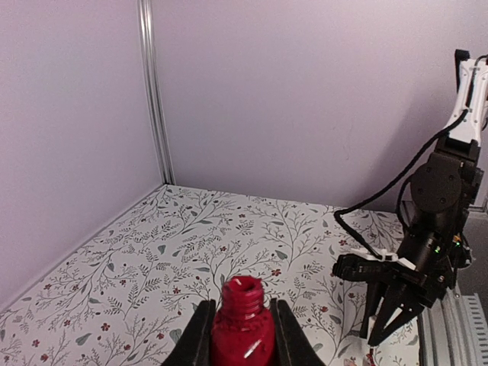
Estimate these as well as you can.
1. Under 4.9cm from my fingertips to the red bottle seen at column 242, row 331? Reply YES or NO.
YES
